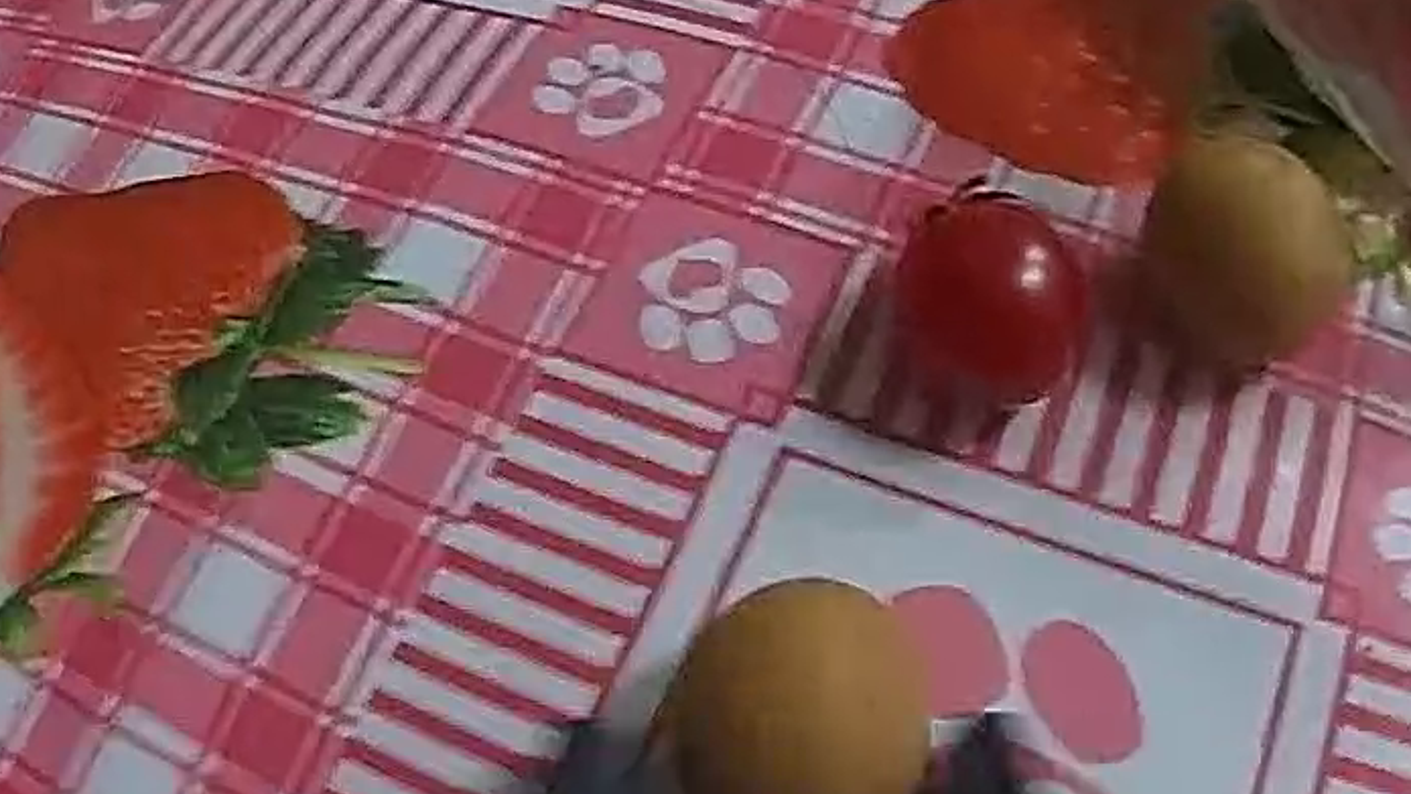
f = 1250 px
Is the cherry tomato at pixel (x=991, y=295)'s pixel column index in the image lower than the kiwi's? yes
To increase the gap between the cherry tomato at pixel (x=991, y=295) and the kiwi by moving only the cherry tomato at pixel (x=991, y=295), do I sweep it left or right in the image? left
